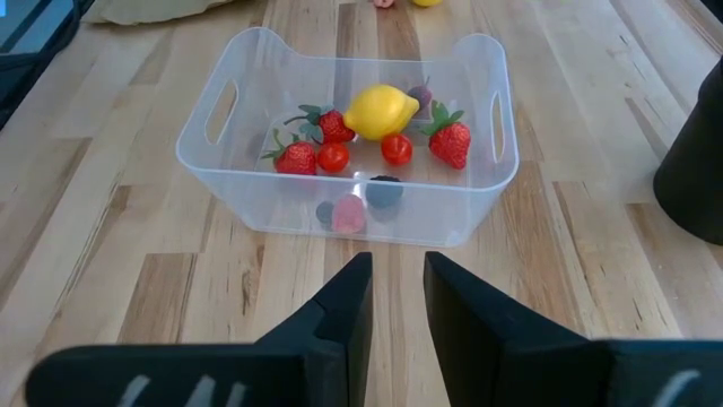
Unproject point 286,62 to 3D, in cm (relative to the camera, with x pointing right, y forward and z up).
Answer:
(-7.2, 32.3, 12.5)

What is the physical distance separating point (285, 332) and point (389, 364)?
7.07 inches

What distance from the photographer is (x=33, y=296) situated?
0.822 feet

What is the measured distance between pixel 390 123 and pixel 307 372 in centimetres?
25.5

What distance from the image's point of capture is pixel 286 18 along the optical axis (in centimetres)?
42.5

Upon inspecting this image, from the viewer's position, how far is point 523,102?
34.0 centimetres

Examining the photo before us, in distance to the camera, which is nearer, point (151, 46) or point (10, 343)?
point (10, 343)

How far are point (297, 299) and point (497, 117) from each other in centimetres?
21.7

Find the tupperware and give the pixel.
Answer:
(226,170)

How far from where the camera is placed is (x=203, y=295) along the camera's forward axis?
9.78 inches

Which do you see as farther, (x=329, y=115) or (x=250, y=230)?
(x=329, y=115)

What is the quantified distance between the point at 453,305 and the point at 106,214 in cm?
30.5

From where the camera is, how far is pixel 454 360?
0.262ft

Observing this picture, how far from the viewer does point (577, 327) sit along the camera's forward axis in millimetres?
231

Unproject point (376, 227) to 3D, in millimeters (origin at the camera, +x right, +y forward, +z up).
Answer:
(5, 251, -15)

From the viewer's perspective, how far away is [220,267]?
259 mm

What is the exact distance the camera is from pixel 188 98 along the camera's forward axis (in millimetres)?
355

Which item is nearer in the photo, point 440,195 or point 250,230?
point 440,195
